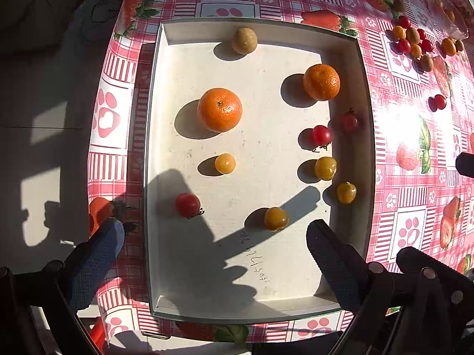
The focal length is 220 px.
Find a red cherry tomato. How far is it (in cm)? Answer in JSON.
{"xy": [188, 206], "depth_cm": 18.9}
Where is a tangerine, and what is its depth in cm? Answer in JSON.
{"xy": [220, 108], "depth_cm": 17.9}
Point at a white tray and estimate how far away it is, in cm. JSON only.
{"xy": [202, 275], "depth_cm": 20.3}
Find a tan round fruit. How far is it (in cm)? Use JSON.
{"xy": [244, 42], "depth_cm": 19.5}
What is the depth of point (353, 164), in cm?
20.3
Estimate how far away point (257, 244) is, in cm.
20.2
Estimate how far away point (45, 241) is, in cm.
80.1
